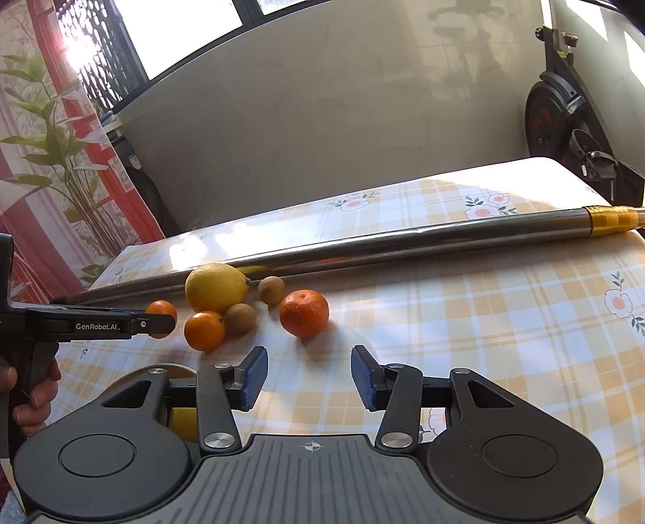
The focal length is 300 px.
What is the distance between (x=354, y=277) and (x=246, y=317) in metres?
0.105

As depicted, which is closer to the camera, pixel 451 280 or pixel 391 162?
pixel 451 280

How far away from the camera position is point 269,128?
129.6 centimetres

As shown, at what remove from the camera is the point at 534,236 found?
8.30 inches

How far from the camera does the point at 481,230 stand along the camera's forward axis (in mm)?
229

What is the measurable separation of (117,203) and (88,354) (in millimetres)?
769

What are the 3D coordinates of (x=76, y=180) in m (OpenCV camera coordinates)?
(-0.780, -0.340, 0.748)

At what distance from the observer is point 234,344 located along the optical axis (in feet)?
0.877

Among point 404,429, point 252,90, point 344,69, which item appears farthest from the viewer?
point 252,90

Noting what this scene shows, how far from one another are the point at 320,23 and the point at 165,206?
4.493 ft

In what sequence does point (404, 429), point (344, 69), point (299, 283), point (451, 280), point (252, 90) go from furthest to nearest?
point (252, 90) > point (344, 69) > point (299, 283) > point (451, 280) > point (404, 429)

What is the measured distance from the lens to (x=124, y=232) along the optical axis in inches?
36.80

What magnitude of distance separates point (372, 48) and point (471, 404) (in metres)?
1.351

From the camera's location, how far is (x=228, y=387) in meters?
0.090

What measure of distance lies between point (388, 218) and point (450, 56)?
113.5 centimetres

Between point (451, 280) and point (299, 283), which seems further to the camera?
point (299, 283)

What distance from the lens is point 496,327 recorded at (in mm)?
182

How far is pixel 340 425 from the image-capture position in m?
0.175

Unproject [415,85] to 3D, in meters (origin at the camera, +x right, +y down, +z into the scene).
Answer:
(0.449, -0.830, 1.018)

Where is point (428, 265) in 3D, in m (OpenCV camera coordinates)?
(0.106, -0.015, 0.254)

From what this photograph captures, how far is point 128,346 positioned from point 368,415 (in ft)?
0.988

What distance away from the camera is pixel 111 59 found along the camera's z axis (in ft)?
3.938

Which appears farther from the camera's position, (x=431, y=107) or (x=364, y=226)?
(x=431, y=107)
